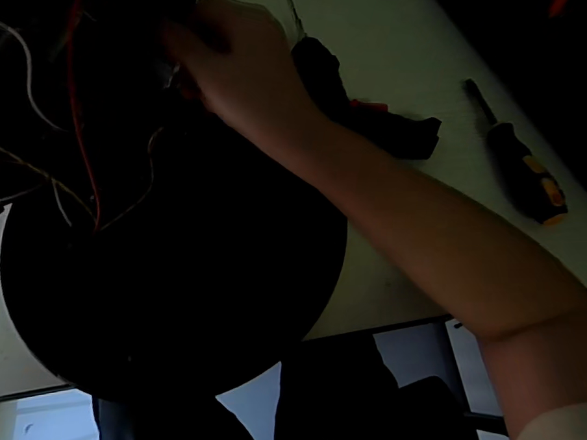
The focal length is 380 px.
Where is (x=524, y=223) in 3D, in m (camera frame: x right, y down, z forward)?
(0.212, 0.003, 0.330)

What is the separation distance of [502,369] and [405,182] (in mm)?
142

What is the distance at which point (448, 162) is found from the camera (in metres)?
0.371

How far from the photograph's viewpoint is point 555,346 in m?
0.222

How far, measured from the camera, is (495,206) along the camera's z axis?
13.69 inches

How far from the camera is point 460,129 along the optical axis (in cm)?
37.7

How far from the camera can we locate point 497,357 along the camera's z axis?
0.246 m

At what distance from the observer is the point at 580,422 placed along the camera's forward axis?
183 millimetres

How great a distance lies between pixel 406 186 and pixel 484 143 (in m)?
0.156

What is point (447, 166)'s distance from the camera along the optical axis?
1.214 feet

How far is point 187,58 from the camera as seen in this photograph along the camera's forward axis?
22.2 cm

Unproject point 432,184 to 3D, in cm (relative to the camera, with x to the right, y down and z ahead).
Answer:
(9.7, -2.5, 25.8)

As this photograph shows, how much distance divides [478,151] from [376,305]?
0.184 m

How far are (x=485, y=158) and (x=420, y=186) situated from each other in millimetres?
142

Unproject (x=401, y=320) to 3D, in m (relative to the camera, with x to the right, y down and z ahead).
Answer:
(0.089, 0.082, 0.304)

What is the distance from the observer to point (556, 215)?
30.9 centimetres

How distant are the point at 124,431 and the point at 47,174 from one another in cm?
36.2

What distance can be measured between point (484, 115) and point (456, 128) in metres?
0.030
